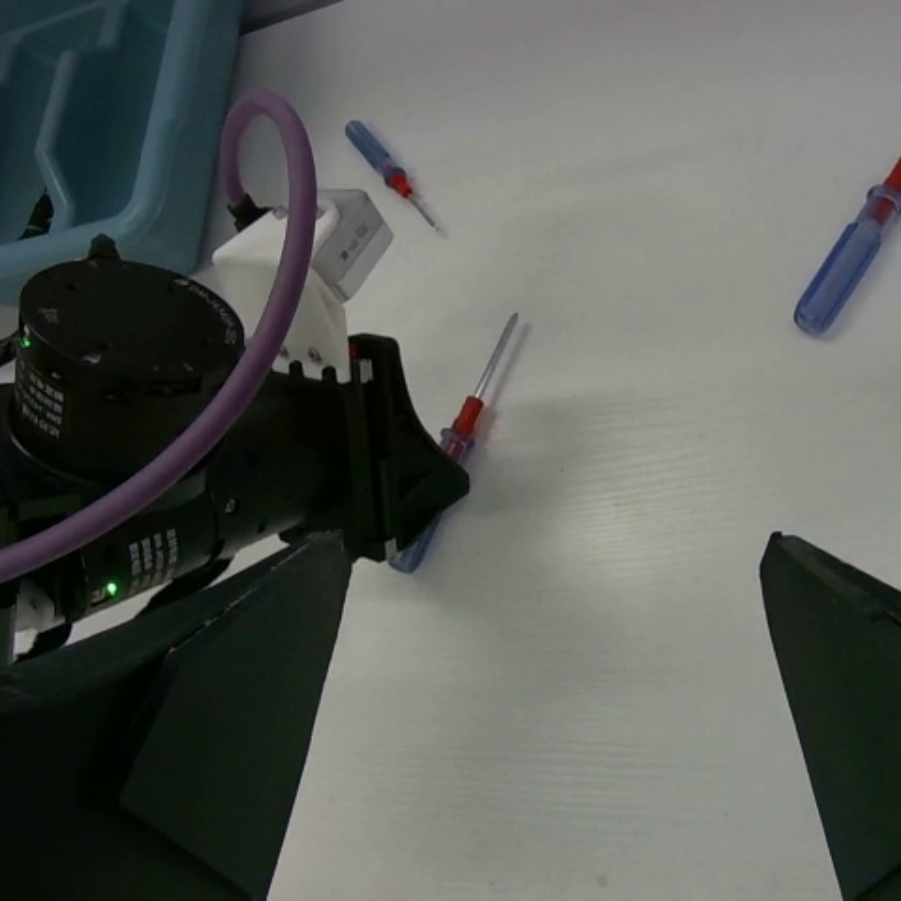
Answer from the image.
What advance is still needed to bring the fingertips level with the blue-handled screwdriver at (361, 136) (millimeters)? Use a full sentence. To be level with the blue-handled screwdriver at (361, 136), the gripper must still advance 410mm.
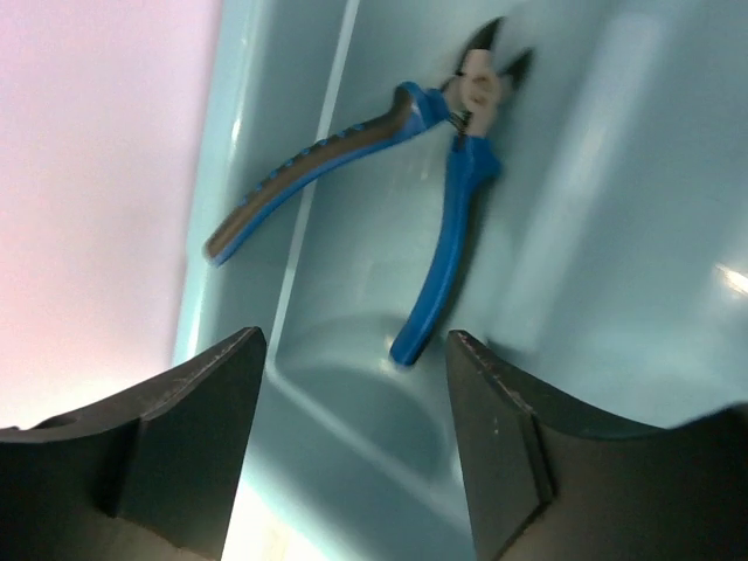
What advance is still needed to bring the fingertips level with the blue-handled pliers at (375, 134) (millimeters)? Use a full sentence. To be level with the blue-handled pliers at (375, 134), the gripper must still advance 59mm.
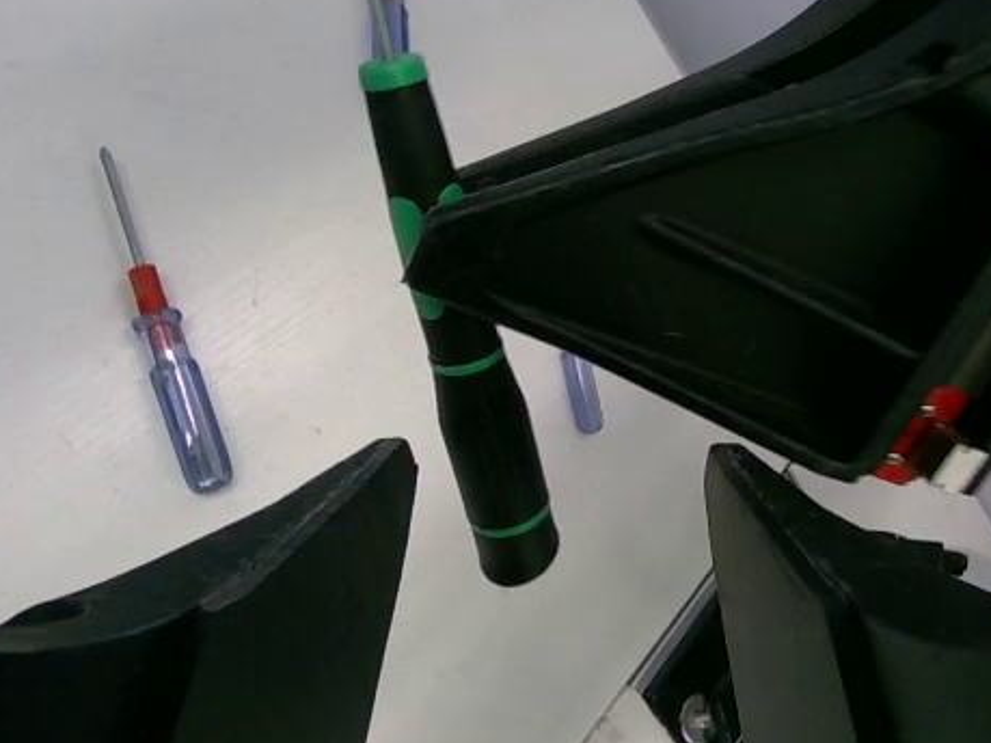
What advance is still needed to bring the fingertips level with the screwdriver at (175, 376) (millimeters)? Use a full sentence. To be level with the screwdriver at (175, 376), the gripper must still advance 141mm.
